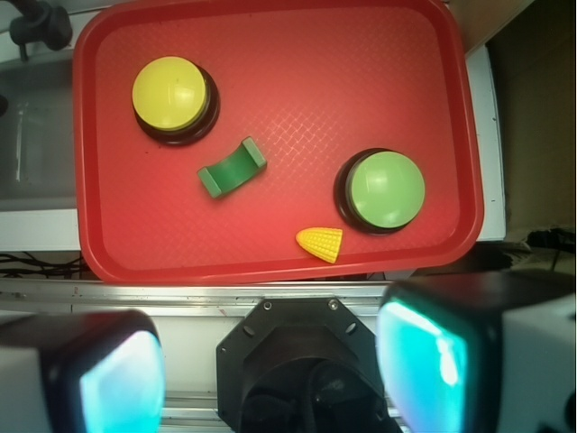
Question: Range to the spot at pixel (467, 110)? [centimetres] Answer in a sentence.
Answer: The distance from the camera to the spot at pixel (467, 110) is 30.3cm.

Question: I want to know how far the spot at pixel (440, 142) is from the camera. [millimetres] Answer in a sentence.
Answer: Looking through the camera, the spot at pixel (440, 142) is about 311mm away.

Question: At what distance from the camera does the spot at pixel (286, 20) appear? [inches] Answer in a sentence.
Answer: The distance between the lens and the spot at pixel (286, 20) is 12.2in.

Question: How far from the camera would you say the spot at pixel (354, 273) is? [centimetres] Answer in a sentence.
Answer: The spot at pixel (354, 273) lies at roughly 29.0cm from the camera.

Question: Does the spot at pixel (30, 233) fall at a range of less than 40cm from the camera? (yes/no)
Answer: Yes.

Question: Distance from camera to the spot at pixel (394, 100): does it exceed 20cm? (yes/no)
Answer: Yes.

